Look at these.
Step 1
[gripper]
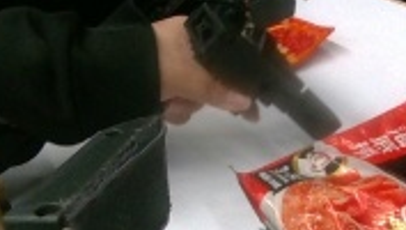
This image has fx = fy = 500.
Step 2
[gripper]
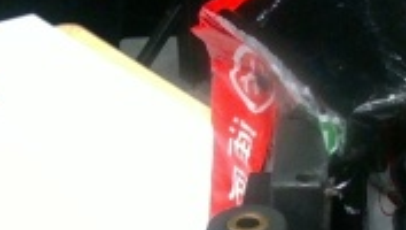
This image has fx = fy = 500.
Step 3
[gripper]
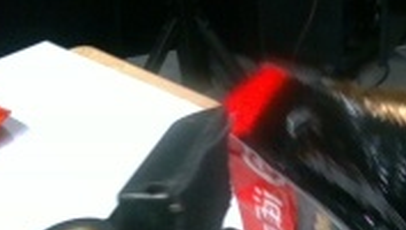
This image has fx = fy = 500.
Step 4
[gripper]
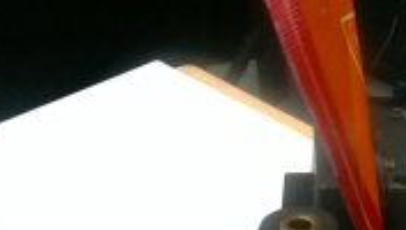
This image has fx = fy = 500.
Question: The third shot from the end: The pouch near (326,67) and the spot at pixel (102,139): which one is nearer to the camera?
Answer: pouch near (326,67)

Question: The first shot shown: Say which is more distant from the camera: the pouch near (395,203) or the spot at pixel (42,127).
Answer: spot at pixel (42,127)

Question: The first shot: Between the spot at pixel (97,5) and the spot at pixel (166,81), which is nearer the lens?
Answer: spot at pixel (166,81)

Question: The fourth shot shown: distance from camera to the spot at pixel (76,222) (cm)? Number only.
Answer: 53.6

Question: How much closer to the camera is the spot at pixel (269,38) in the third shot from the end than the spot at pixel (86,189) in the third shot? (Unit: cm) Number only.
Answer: 38.4

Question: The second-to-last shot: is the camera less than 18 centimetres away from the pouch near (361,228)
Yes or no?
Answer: Yes

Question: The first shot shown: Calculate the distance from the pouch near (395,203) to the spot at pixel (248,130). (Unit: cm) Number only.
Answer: 17.6

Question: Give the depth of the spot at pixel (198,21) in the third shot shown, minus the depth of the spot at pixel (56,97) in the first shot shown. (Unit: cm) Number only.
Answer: 139.4

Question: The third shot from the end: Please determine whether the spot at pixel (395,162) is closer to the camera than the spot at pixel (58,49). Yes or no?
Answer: Yes

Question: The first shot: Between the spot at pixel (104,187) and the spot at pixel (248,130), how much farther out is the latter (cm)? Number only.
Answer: 37.7

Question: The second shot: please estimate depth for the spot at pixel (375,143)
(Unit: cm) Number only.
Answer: 8.5

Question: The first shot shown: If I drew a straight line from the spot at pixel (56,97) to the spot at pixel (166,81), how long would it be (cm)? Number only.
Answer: 7.1

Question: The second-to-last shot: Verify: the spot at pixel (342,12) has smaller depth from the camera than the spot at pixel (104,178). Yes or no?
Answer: No

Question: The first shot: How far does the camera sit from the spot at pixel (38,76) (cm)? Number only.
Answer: 34.8

